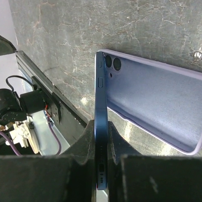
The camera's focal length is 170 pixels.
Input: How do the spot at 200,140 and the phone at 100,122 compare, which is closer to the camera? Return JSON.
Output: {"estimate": "phone at 100,122"}
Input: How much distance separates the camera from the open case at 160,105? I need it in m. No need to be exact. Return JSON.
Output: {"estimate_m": 0.16}
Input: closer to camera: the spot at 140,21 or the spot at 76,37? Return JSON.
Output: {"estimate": "spot at 140,21"}
